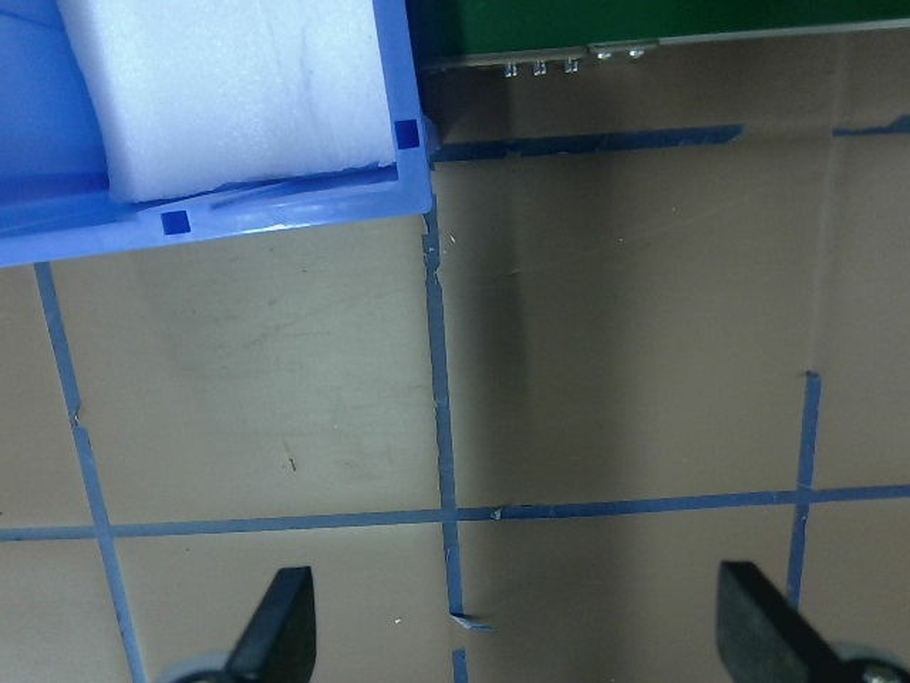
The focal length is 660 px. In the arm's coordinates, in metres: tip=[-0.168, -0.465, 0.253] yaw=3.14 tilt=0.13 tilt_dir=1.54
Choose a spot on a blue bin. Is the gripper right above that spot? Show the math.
Blue bin: at (59, 212)
Going straight down, the gripper lands at: (481, 334)
Error right in the picture ≈ -0.207 m
Error up in the picture ≈ 0.084 m
Picture right, in the arm's axes = (cos(yaw), sin(yaw)) = (cos(3.14), sin(3.14)) = (-1.000, 0.002)
Picture up, in the arm's axes = (-sin(yaw), cos(yaw)) = (-0.002, -1.000)
Move = error right · picture right + error up · picture up = -0.207 · (-1.000, 0.002) + 0.084 · (-0.002, -1.000) = (0.207, -0.084) m
New position = tip + move = (-0.168, -0.465) + (0.207, -0.084) = (0.039, -0.549) m
Distance to move = √(0.207² + (-0.084)²) = 0.223 m
Lined up (within 0.02 m)? 0.223 ≥ 0.02, so no
